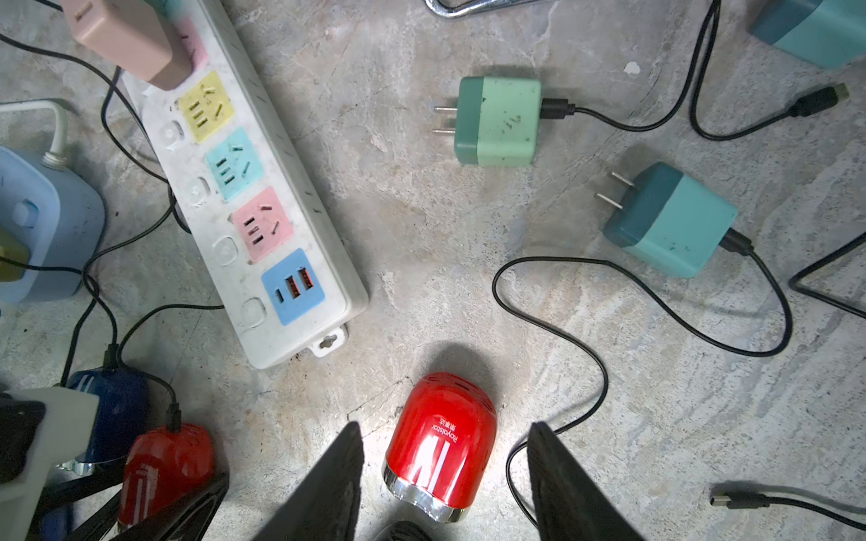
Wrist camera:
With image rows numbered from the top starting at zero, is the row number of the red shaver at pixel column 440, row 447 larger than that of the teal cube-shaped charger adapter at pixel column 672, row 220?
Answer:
yes
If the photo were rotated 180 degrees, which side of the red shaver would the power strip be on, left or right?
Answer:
right
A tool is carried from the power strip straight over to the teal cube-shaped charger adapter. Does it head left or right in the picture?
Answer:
right
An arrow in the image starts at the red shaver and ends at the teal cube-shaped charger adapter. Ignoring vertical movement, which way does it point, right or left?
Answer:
right
